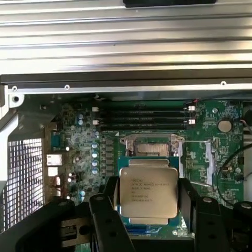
Let me know the depth of the socket at (150, 147). (Unit: meters) Reply in plain English. -> The camera's distance to the socket at (150, 147) comes out to 0.327 meters.
Let me know the depth of the cpu at (148, 189). (Unit: meters) Reply in plain English. -> The camera's distance to the cpu at (148, 189) comes out to 0.135 meters.
Let me know the depth of pixel (209, 243). (Unit: meters) Reply in plain English. -> The camera's distance to pixel (209, 243) comes out to 0.067 meters.
